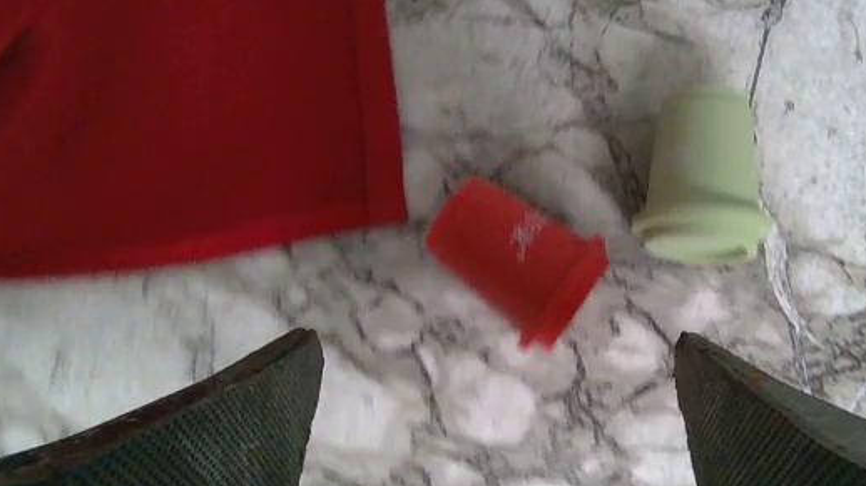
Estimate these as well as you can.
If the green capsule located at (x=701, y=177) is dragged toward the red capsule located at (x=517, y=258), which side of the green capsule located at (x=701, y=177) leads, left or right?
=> Left
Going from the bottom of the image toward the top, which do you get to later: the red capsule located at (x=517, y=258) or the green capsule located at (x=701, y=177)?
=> The green capsule
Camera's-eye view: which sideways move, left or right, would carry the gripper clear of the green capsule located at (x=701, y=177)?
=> Left
